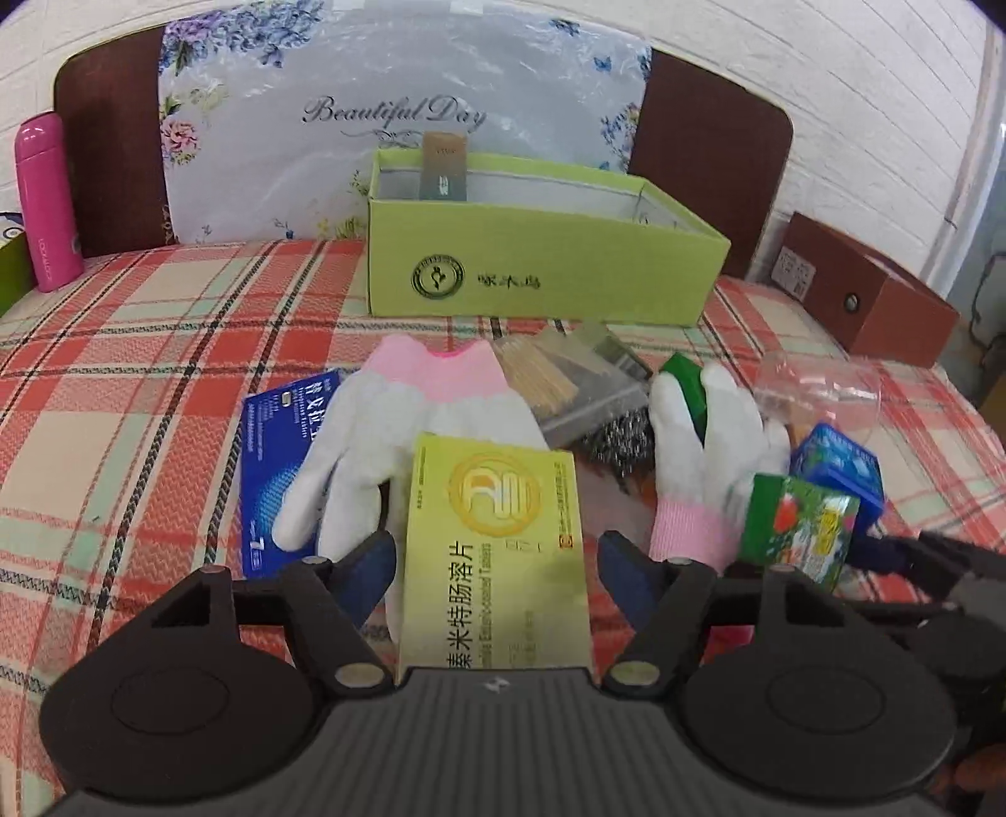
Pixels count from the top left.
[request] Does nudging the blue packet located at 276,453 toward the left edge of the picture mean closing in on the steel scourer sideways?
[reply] No.
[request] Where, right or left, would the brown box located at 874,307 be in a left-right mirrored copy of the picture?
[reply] Left.
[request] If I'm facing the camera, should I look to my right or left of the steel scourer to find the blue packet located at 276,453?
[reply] Right.
